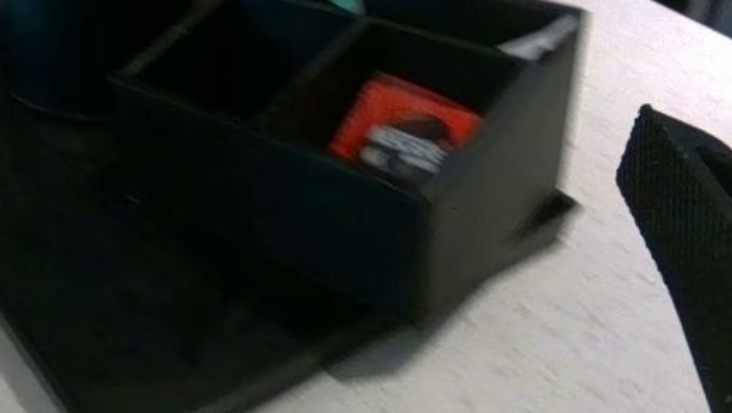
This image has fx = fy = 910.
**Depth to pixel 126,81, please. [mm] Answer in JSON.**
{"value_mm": 386}

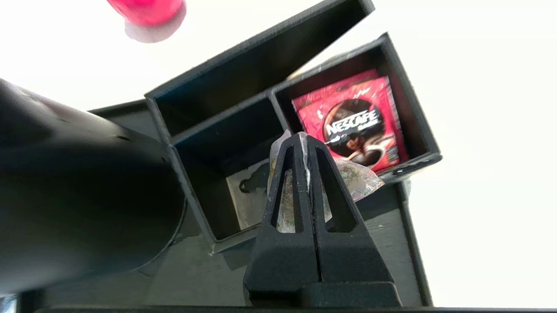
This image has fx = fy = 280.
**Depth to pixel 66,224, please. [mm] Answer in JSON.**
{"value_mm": 151}

